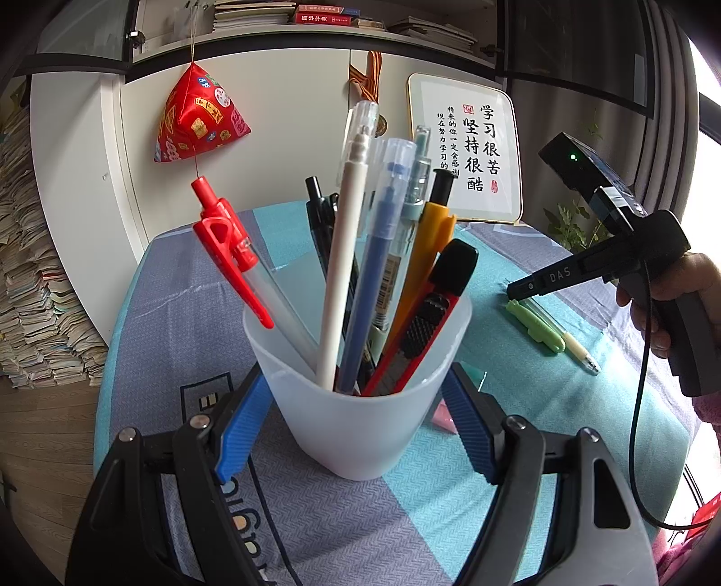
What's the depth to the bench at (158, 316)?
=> Maybe 20.0 centimetres.
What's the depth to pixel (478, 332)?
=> Maybe 20.7 centimetres.
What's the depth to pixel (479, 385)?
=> Maybe 16.0 centimetres.
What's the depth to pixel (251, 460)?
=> Maybe 12.1 centimetres.
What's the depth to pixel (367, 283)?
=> Maybe 8.3 centimetres.
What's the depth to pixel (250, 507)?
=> Maybe 9.9 centimetres.
